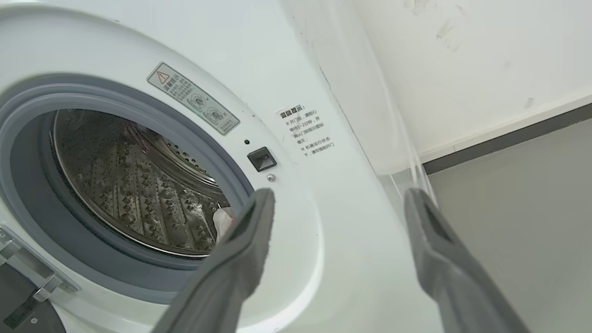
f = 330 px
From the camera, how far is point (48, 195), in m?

Around 0.489 metres.

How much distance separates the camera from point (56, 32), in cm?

30.0 centimetres or so.

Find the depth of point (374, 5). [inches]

Close to 29.8 inches.

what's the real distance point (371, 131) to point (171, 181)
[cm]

They're about 62.9 centimetres apart.

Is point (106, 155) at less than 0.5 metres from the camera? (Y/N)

N

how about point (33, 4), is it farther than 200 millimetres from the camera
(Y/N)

Y

